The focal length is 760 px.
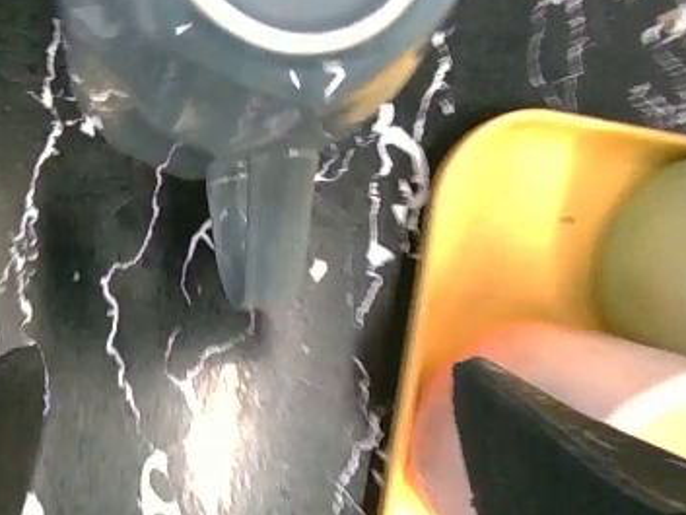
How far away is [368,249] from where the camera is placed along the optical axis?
0.249 meters

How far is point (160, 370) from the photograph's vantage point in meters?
0.231

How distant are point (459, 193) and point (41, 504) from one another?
0.541 ft

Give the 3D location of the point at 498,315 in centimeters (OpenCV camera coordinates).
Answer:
(5.2, 2.0, 26.3)

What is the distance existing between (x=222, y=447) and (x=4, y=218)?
0.098 metres

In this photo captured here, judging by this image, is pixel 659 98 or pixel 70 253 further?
pixel 659 98

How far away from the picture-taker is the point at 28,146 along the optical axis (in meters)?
0.212

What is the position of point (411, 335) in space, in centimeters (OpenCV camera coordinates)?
(2.1, 2.5, 24.5)

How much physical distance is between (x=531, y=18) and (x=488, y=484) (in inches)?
6.99

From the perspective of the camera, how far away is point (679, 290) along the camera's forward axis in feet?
0.758

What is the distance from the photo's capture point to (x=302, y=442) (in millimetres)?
248

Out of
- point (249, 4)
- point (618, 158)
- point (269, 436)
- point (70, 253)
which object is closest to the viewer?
point (249, 4)

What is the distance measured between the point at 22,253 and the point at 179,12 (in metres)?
0.125

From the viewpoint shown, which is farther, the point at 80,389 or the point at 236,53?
the point at 80,389

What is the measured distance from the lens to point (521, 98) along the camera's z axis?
0.859 ft

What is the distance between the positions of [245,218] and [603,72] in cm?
15.9

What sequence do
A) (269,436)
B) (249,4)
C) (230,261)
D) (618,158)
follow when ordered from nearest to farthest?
1. (249,4)
2. (230,261)
3. (269,436)
4. (618,158)

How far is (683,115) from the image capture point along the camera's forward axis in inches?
11.11

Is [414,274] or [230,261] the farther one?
[414,274]

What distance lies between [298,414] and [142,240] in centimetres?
7.6

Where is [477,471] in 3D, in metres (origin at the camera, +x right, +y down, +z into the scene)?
(0.024, 0.039, 0.139)

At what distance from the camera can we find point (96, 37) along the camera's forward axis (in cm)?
13.7

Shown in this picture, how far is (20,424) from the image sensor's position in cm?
12.4
